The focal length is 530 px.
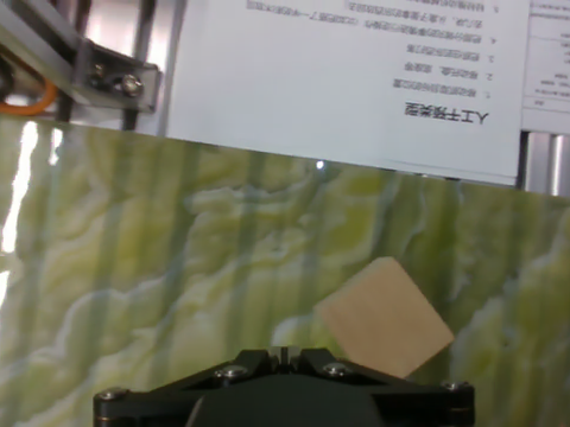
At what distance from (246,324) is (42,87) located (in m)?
0.183

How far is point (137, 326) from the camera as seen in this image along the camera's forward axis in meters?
0.315

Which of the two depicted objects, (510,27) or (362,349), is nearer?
(362,349)

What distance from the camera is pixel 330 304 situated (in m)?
0.269

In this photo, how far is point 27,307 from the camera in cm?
31.6

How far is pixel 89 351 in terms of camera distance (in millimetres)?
314

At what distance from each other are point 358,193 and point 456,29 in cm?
12.1

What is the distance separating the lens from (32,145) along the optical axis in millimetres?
326

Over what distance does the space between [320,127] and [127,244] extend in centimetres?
13.5

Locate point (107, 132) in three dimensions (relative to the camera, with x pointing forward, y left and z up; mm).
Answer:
(326, 107, 49)

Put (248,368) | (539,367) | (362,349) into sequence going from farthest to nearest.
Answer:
(539,367), (362,349), (248,368)

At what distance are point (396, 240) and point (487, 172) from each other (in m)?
0.070

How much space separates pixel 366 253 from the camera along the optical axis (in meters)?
0.319

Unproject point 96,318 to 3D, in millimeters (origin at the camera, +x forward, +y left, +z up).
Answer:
(315, 109, -61)

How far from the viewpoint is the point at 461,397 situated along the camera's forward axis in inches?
4.65

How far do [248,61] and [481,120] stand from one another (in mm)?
147

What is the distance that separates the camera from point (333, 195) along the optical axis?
0.322 metres

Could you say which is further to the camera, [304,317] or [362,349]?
[304,317]

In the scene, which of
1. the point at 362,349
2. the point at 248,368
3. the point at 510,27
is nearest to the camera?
the point at 248,368

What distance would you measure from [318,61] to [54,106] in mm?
163

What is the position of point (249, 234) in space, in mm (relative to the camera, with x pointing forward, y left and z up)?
(320, 21, -12)

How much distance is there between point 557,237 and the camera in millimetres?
319

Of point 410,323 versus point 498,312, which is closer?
point 410,323
